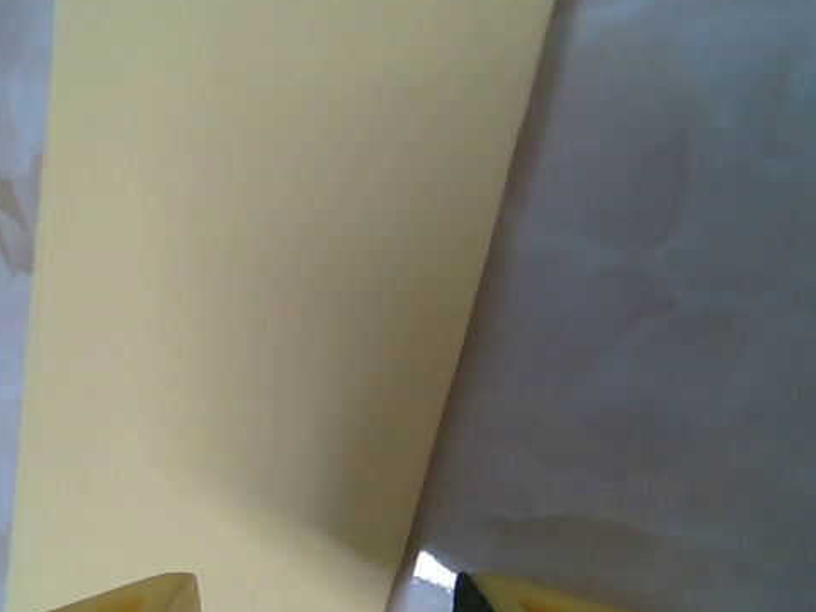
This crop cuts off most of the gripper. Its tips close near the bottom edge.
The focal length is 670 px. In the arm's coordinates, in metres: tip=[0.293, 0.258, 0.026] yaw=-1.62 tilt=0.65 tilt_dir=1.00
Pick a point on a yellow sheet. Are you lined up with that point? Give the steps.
Yellow sheet: at (284, 116)
Where the gripper would land if it went straight down: (386, 562)
Error right in the image ~ -0.018 m
Error up in the image ~ 0.069 m
Image right, in the arm's axes = (cos(yaw), sin(yaw)) = (cos(-1.62), sin(-1.62)) = (-0.049, -0.999)
Image up, in the arm's axes = (-sin(yaw), cos(yaw)) = (0.999, -0.049)
Move = error right * image right + error up * image up = -0.018 * (-0.049, -0.999) + 0.069 * (0.999, -0.049) = (0.070, 0.015) m
New position = tip + move = (0.293, 0.258) + (0.070, 0.015) = (0.363, 0.273) m
Distance to move = sqrt(0.070**2 + 0.015**2) = 0.072 m
Lined up (within 0.02 m)? 0.072 >= 0.02, so no
